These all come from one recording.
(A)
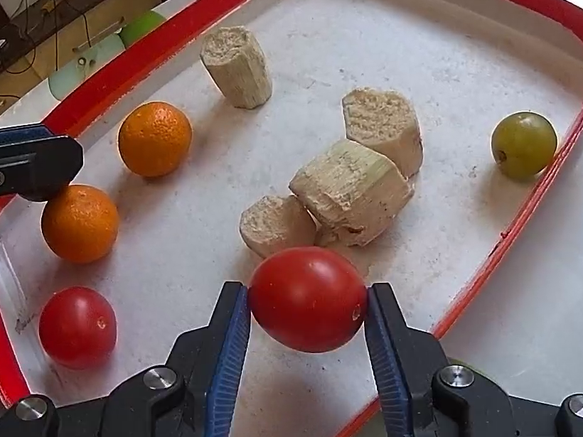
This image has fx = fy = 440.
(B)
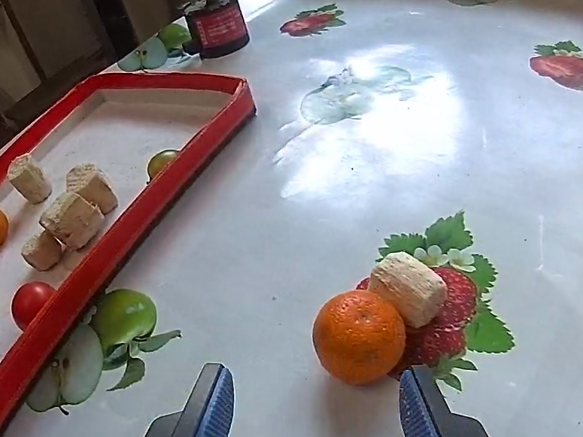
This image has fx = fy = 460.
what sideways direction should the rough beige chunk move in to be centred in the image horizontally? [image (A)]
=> left
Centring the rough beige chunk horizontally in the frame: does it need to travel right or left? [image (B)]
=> right
